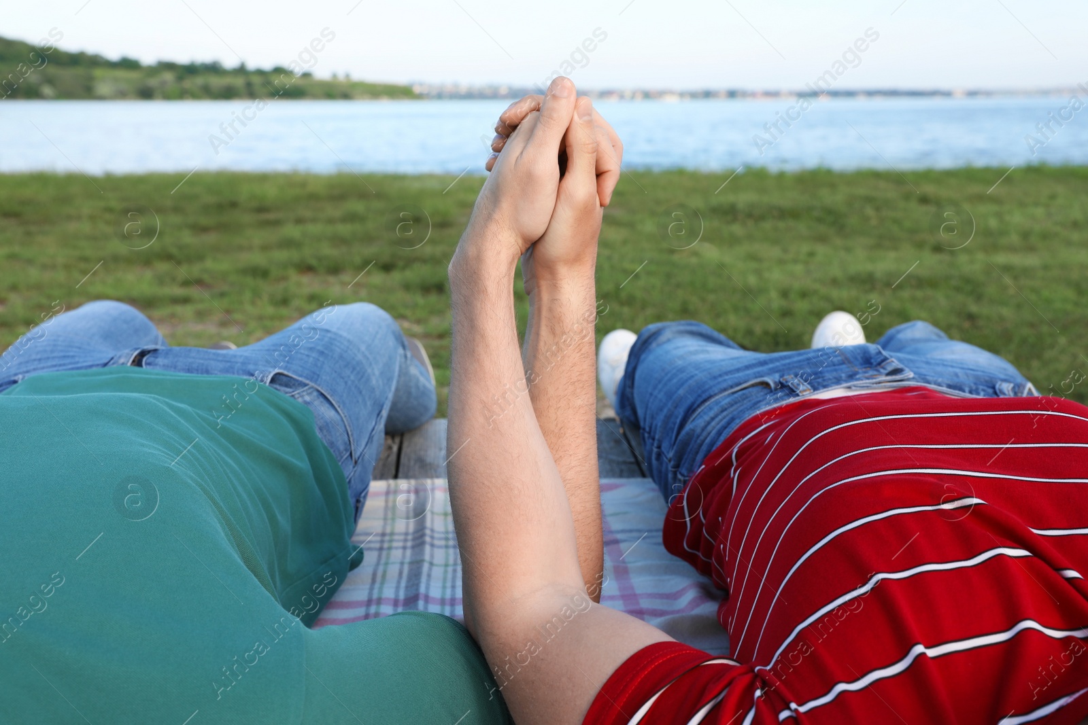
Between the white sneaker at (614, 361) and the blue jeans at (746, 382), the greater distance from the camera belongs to the white sneaker.
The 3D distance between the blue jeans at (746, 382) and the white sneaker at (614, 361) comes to 62cm.
